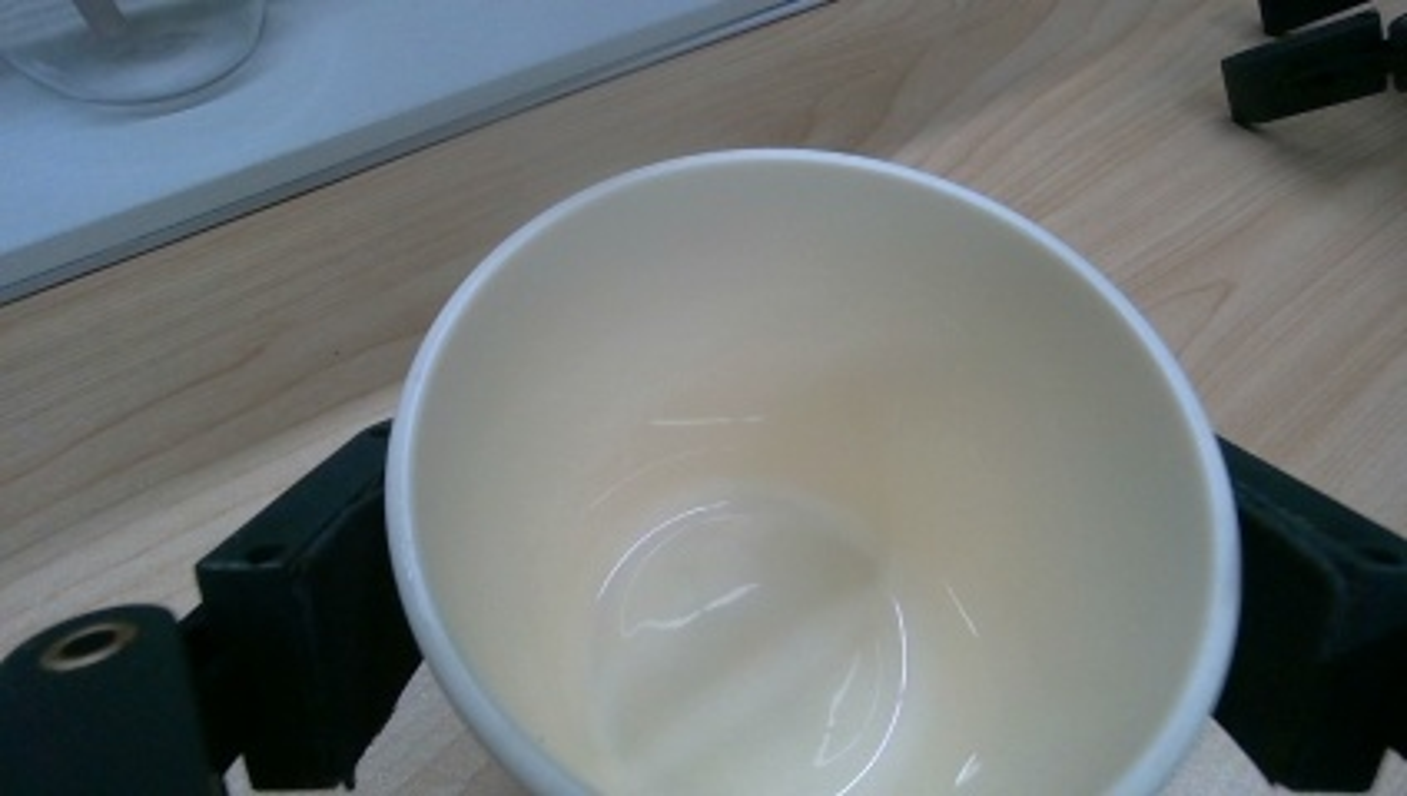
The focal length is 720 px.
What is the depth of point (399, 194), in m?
0.22
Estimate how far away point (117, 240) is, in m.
0.19
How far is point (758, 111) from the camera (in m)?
0.25
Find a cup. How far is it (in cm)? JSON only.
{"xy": [798, 482], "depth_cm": 12.5}
